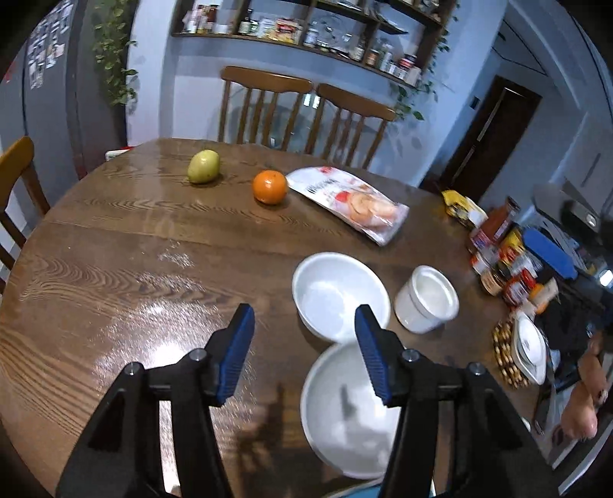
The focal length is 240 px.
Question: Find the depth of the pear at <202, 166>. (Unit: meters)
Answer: 0.349

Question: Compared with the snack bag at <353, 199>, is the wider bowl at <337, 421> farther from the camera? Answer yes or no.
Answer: No.

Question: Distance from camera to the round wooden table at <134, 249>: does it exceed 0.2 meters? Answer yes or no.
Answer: Yes.

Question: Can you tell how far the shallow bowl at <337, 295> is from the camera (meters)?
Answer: 0.296

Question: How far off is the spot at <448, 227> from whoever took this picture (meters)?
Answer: 0.557

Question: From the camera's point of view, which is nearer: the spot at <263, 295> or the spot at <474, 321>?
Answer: spot at <263, 295>

